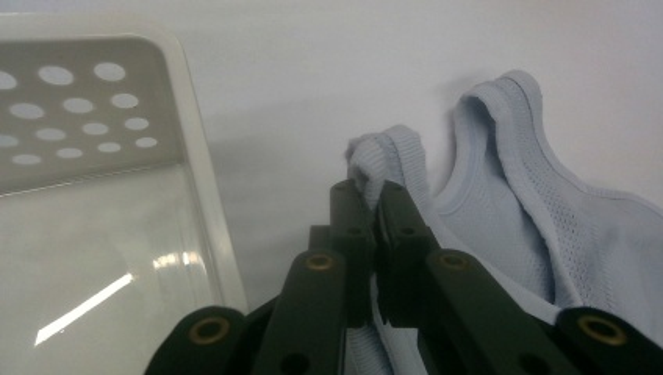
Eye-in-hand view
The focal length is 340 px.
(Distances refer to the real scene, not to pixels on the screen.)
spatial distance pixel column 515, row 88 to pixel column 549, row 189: 0.070 m
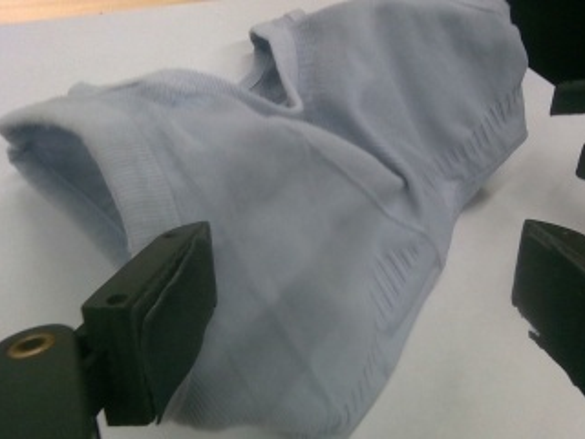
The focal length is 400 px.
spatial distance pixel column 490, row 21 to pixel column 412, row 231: 0.137 m
